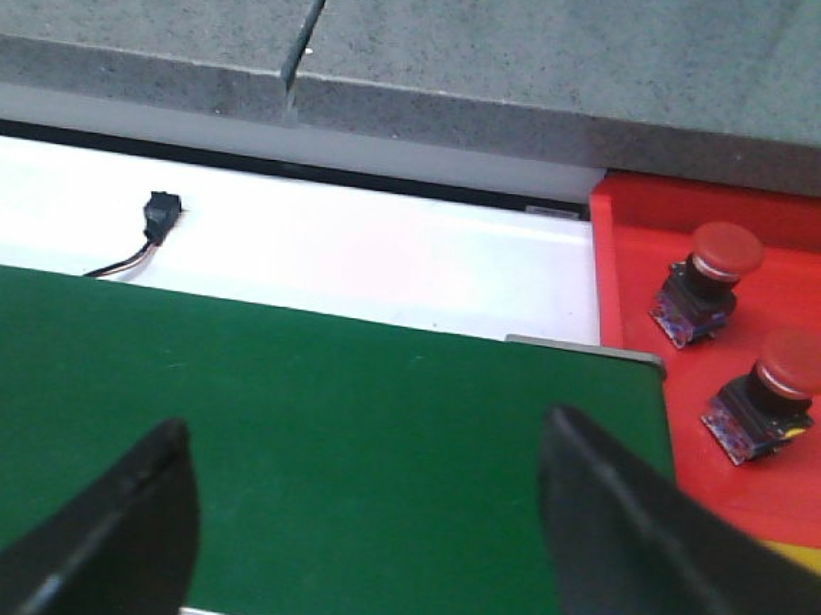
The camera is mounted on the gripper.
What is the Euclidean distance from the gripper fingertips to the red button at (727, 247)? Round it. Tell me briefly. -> Close to 35 cm.
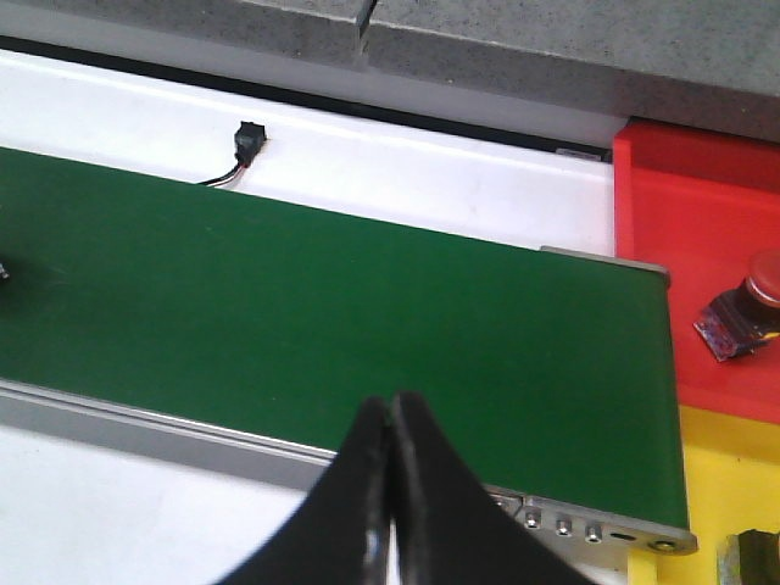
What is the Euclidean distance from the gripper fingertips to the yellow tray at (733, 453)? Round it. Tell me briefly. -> Close to 33 cm.
